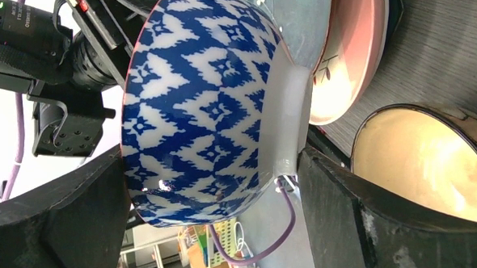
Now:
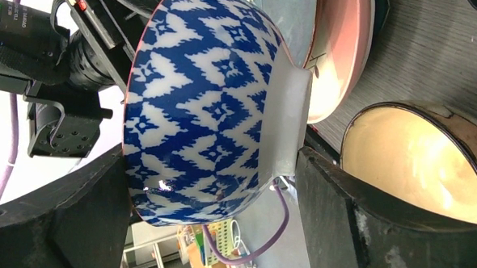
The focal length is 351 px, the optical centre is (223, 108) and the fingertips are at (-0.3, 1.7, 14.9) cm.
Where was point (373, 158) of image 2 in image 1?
[383, 160]
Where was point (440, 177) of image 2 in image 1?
[451, 180]
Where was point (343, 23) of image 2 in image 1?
[356, 26]
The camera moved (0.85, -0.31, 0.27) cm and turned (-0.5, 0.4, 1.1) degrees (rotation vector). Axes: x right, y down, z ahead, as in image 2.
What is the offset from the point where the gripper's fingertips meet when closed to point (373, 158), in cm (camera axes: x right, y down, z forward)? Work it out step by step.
Match in image 1: (383, 160)
Lens distortion: small
Without the rotation = (383, 160) rotated by (0.5, -0.4, -1.1) degrees = (381, 154)
Disparity in x = 381 - 373 = 8 px, too small to triangulate
Depth by eye: about 28.7 cm
Right of the camera = (x - centre x) * depth / focal length = (373 - 223) * 28.7 / 351 = 12.3 cm
Down from the camera = (y - centre y) * depth / focal length = (158 - 108) * 28.7 / 351 = 4.1 cm
Offset = (right, down, depth) - fingertips = (12.3, 4.1, 28.7) - (-0.3, 1.7, 14.9) = (12.6, 2.4, 13.8) cm
Would the fingertips close on that exact spot? no
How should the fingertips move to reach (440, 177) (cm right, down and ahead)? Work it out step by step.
Match in image 1: (451, 180)
Lens distortion: small
Without the rotation = (451, 180) rotated by (0.5, -0.4, -1.1) degrees = (448, 172)
Disparity in x = 448 - 440 = 8 px, too small to triangulate
Depth by eye: about 26.3 cm
Right of the camera: about 16.4 cm
Down from the camera: about 5.3 cm
Offset = (right, down, depth) - fingertips = (16.4, 5.3, 26.3) - (-0.3, 1.7, 14.9) = (16.7, 3.6, 11.4) cm
Would the fingertips close on that exact spot? no
